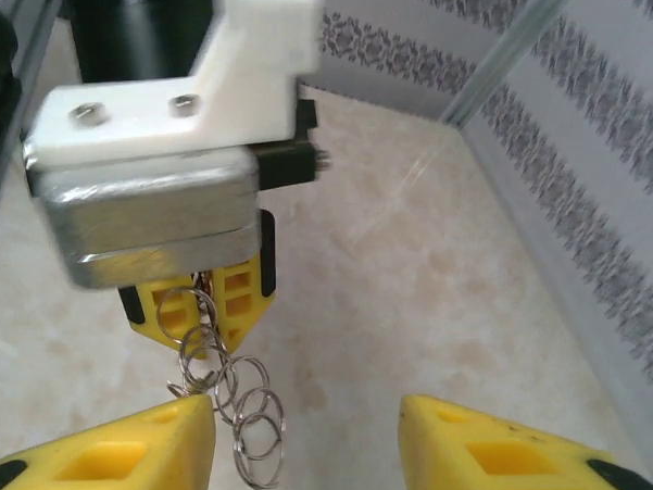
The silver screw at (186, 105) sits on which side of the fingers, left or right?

left

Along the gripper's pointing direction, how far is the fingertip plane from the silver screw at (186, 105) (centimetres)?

2.1 cm

